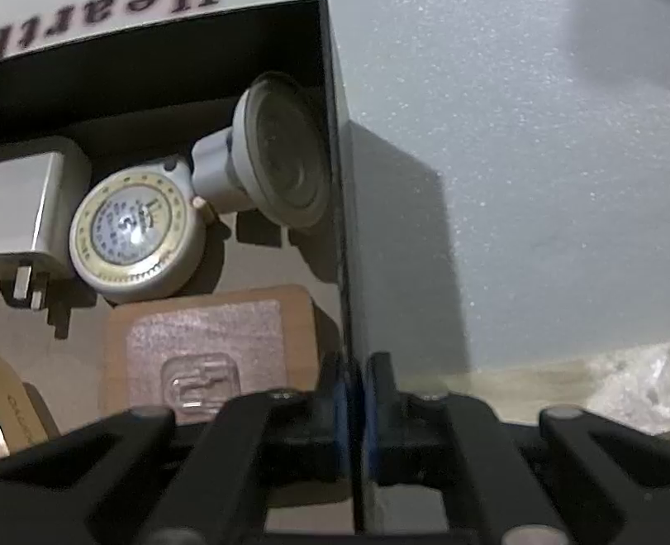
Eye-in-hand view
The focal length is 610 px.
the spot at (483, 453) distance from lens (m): 0.078
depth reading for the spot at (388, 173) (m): 0.232
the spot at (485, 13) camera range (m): 0.254
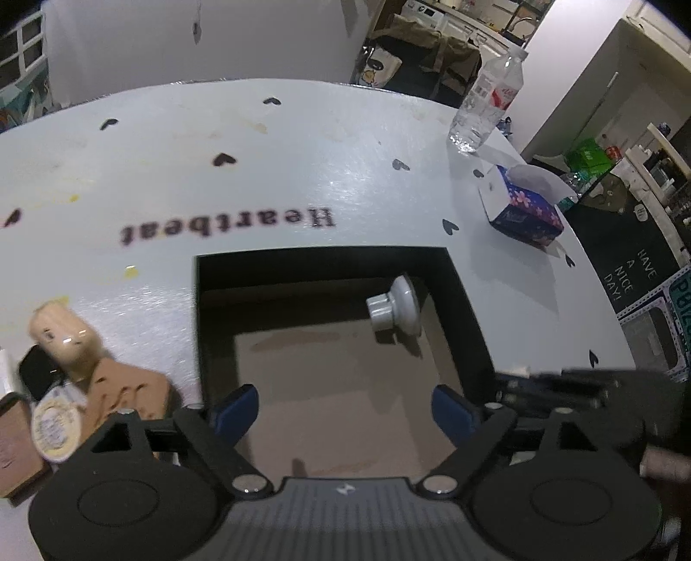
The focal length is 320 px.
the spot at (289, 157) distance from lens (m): 0.360
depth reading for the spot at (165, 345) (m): 0.228
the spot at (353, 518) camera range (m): 0.051
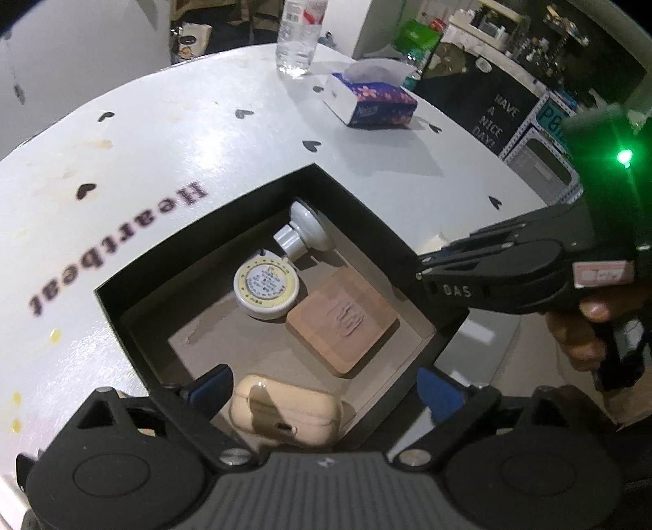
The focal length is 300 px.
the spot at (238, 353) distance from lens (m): 0.226
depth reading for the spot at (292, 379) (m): 0.227
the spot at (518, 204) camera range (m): 0.421
